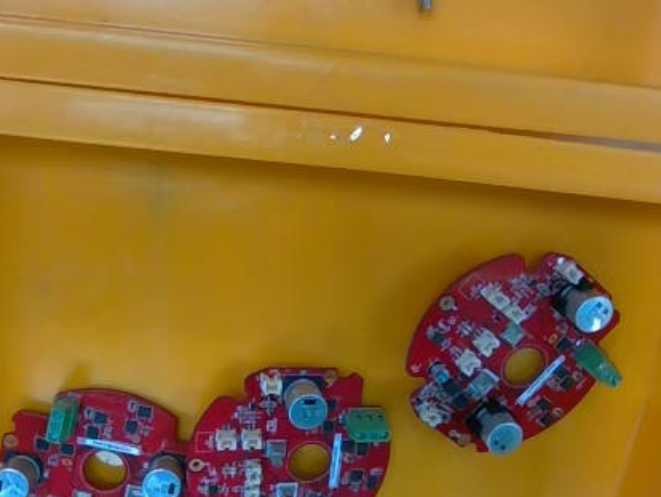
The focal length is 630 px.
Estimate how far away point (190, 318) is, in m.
0.264
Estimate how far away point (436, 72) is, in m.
0.178
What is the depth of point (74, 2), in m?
0.226
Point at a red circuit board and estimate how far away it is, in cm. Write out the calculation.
Location: (463, 352)
Edges: (439, 430), (580, 269)
Span in the image = sqrt((580 - 439)**2 + (430 - 269)**2) = 214 px
Physical span ~ 8.9 cm
Depth = focal length * physical span / span in the image = 630 * 8.9 / 214 = 26.2 cm
